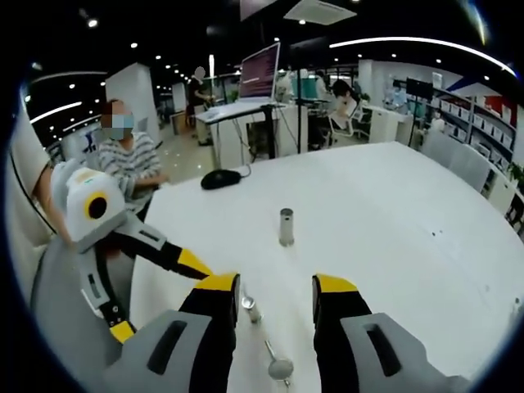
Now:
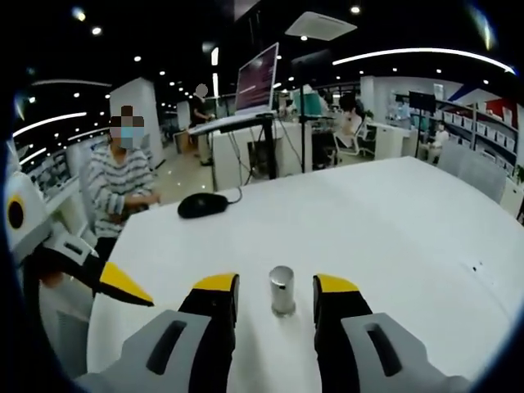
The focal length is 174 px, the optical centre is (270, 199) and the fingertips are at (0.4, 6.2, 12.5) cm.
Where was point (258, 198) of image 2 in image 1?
[264, 174]
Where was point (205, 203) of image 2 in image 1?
[223, 177]
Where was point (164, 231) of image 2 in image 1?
[189, 202]
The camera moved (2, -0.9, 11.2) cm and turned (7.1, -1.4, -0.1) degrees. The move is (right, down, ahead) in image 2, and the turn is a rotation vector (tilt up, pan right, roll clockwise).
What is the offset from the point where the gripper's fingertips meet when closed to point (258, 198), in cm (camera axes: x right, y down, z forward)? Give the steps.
In image 1: (264, 174)
Lens distortion: small
Corrected for the turn = (264, 174) rotated by (-7.1, 1.4, 0.1) degrees = (268, 196)
Shift in x = 268 − 258 = 10 px
Pixels from centre = 268 − 270 = -2 px
Depth = (focal length × move right − pixels from centre × move ahead) / shift = (174 × 2 − (-2) × 11.2) / 10 = (348 − (-22.4)) / 10 = 370.4 / 10 = 37.0 cm
Right of the camera ≈ -2.7 cm
Down from the camera ≈ -0.3 cm
Offset = (right, down, depth) − fingertips = (-2.7, -0.3, 37.0) − (0.4, 6.2, 12.5) = (-3.1, -6.5, 24.5) cm
Between the fingers? no
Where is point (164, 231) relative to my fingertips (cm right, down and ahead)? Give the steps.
In image 1: (189, 202)
Lens distortion: too large to triangulate
Depth by eye ≈ 28.9 cm
Right of the camera ≈ -20.6 cm
Down from the camera ≈ 6.1 cm
Offset = (right, down, depth) − fingertips = (-20.6, 6.1, 28.9) − (0.4, 6.2, 12.5) = (-21.0, -0.1, 16.4) cm
Between the fingers? no
